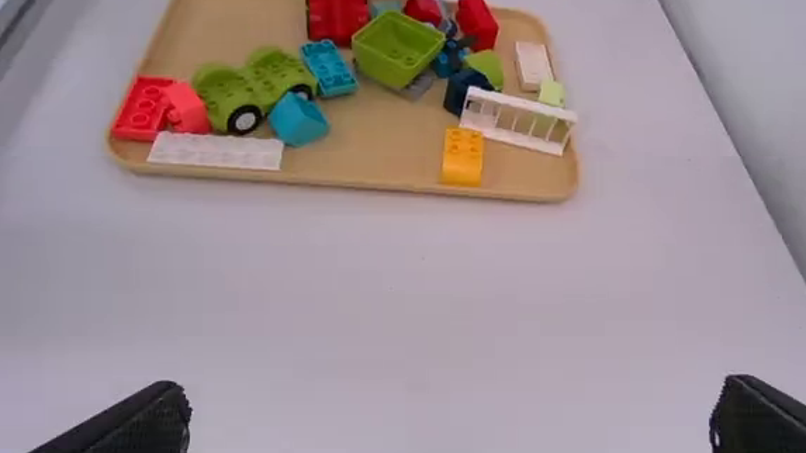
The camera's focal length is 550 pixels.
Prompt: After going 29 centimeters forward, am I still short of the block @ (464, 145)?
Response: yes

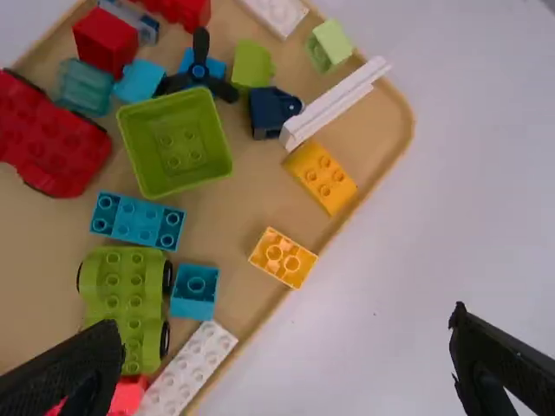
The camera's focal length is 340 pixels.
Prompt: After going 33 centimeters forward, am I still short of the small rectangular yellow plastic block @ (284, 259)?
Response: no

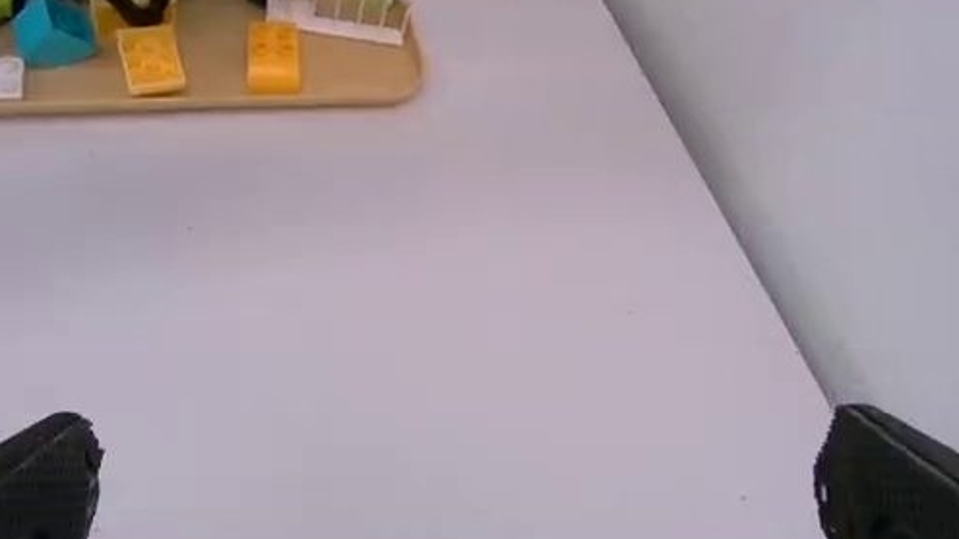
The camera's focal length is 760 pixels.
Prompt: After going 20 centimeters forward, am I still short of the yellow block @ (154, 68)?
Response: yes

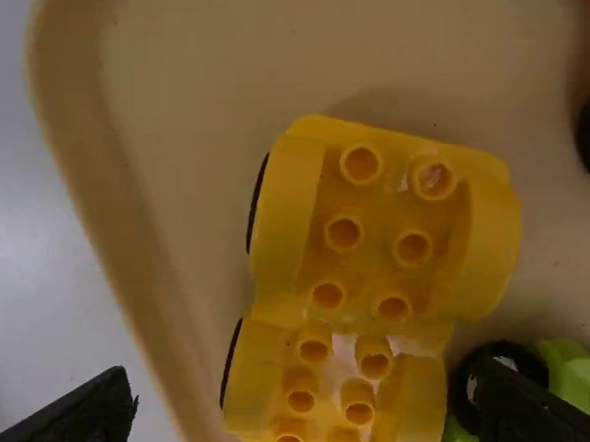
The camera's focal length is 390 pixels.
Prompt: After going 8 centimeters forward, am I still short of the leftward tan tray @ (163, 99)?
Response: no

